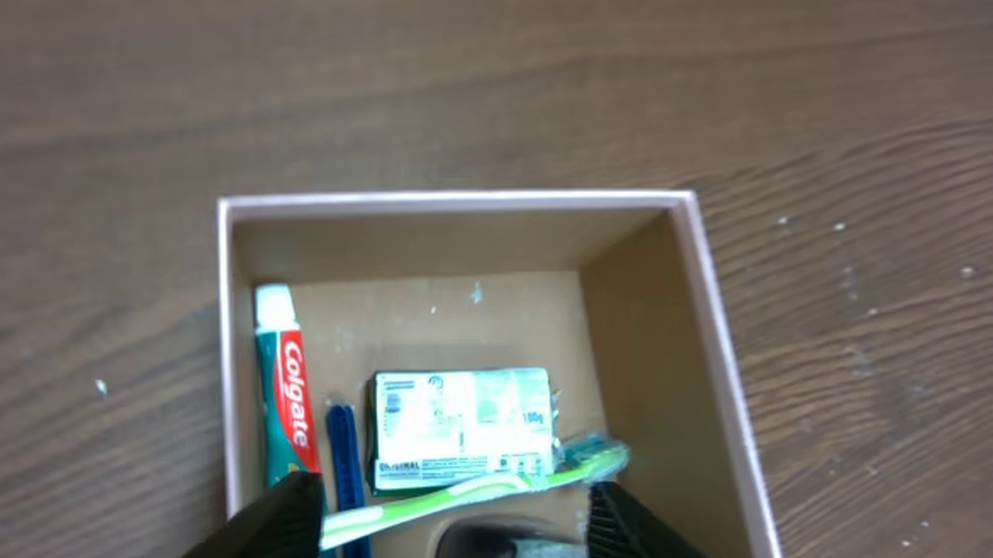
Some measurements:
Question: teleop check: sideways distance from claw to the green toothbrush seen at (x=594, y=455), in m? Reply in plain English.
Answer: The lateral offset of the green toothbrush seen at (x=594, y=455) from the gripper fingertips is 0.072 m right.

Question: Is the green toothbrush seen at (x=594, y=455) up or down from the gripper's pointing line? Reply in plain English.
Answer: In the gripper frame, pointing straight at the green toothbrush seen at (x=594, y=455) requires the gripper to move down.

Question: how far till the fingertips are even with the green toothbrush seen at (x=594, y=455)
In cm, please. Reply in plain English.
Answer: The approach depth from the fingertips to the green toothbrush seen at (x=594, y=455) is about 14.5 cm.

